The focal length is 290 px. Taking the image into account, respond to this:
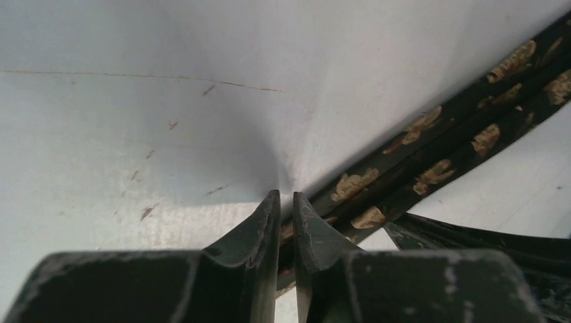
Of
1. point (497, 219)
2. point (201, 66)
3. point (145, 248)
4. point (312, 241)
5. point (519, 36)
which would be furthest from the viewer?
point (497, 219)

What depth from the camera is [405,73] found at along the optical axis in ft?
0.480

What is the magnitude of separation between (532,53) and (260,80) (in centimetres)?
16.4

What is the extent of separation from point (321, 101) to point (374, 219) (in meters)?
0.080

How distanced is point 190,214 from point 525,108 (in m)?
0.204

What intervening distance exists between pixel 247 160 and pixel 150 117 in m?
0.045

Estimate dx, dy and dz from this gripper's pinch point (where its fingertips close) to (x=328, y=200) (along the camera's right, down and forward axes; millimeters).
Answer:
(26, 4, 14)

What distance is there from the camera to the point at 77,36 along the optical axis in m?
0.089

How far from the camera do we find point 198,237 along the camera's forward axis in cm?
14.6

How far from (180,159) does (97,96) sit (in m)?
0.037

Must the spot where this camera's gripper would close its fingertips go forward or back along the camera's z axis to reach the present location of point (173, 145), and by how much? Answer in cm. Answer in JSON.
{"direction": "back", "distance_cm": 3.2}

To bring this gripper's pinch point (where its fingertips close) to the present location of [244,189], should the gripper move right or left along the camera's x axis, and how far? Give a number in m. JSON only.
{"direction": "left", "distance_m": 0.019}

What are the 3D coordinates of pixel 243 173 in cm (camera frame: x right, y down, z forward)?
(-2.1, 0.6, 13.8)

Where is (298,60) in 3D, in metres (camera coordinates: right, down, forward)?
(0.005, -0.042, 0.121)

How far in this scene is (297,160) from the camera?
14.7cm

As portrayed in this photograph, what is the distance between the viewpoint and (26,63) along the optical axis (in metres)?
0.087

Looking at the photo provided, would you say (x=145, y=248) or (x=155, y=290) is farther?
(x=145, y=248)

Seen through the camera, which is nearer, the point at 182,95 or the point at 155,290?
the point at 155,290

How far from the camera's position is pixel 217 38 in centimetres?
10.5

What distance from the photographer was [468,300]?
31mm

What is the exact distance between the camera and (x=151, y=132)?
4.40 inches

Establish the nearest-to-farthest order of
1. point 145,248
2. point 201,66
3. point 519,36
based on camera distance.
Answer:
point 201,66 < point 145,248 < point 519,36

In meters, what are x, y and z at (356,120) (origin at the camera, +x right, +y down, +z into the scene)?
(0.035, -0.021, 0.149)

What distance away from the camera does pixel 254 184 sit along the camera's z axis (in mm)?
144

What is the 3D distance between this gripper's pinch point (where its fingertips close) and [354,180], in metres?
0.043

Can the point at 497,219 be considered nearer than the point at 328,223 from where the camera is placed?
No

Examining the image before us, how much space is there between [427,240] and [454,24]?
116 millimetres
